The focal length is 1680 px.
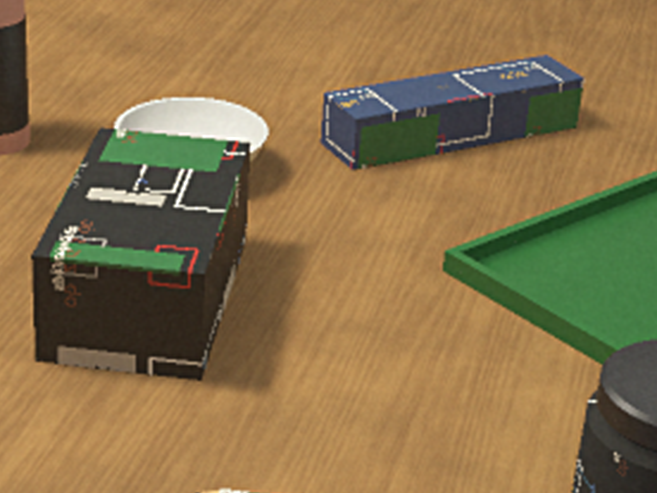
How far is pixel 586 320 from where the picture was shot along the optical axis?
0.99 meters

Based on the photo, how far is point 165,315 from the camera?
89.3 centimetres

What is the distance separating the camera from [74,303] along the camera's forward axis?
896 millimetres

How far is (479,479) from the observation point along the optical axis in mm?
849
